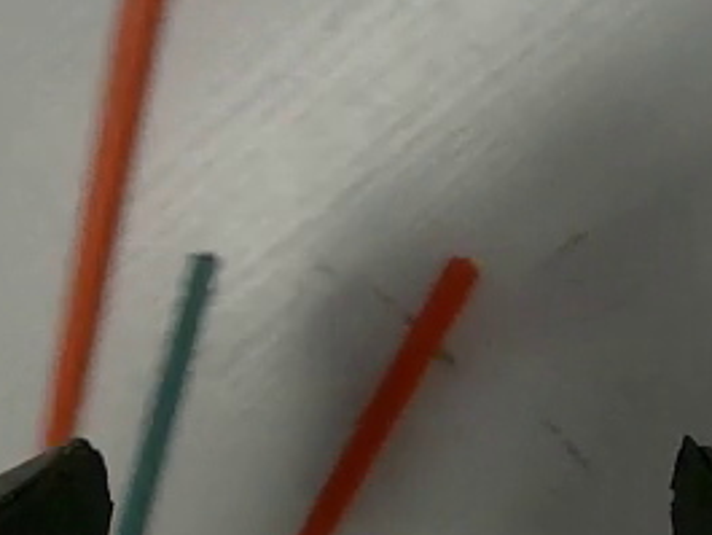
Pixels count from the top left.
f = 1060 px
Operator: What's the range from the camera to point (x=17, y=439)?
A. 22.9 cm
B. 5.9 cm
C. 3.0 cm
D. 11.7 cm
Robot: A
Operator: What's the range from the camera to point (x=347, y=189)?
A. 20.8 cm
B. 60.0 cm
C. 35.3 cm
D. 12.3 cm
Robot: A
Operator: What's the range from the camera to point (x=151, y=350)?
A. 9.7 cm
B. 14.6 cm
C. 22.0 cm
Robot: C
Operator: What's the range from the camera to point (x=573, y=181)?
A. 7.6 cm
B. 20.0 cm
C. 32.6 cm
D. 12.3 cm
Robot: B
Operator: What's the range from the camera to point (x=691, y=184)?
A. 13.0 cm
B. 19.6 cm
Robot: B
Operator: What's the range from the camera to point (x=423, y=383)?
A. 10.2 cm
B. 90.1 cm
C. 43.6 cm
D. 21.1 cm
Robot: D
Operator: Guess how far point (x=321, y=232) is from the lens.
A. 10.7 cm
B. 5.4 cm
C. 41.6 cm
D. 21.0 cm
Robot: D
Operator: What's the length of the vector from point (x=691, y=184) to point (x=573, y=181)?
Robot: 2.2 cm
